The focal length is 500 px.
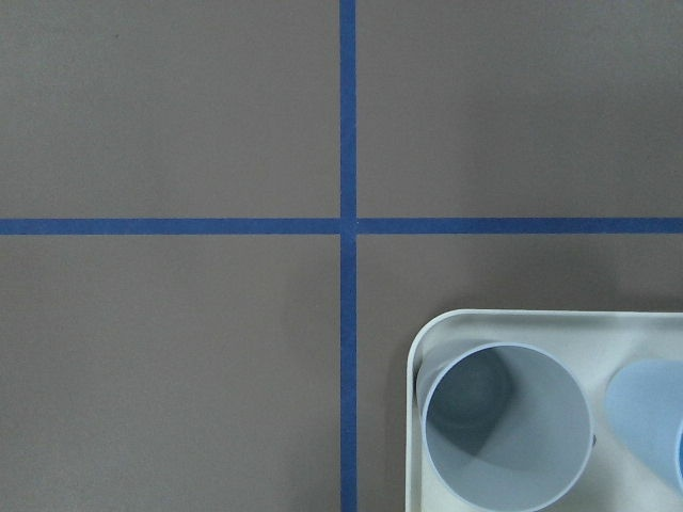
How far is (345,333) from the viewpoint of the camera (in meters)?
0.304

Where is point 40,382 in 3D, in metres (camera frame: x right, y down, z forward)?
(-0.185, 0.076, 0.303)

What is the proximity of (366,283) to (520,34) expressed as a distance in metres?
0.182

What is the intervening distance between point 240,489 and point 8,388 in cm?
15.5

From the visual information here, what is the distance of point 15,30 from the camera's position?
307 millimetres

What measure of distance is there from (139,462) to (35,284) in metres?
0.126

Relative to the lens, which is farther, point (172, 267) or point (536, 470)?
point (172, 267)

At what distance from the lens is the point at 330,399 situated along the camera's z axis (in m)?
0.303

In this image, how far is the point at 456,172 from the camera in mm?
307

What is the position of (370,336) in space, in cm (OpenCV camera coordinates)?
(1.8, 4.8, 30.4)

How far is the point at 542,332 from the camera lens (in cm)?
30.2

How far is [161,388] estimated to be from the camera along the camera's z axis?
0.303 meters

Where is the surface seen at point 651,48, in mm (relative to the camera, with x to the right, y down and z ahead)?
(194, -132, 309)

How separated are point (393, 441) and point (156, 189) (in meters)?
0.212

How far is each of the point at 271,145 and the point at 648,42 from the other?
0.803ft

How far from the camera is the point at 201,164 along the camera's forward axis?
0.306m

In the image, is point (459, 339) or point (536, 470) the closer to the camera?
point (536, 470)

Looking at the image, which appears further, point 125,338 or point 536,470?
point 125,338

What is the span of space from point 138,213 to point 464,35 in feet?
0.756

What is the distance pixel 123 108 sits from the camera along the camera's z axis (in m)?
0.307

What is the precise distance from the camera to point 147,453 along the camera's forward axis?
30.2 cm
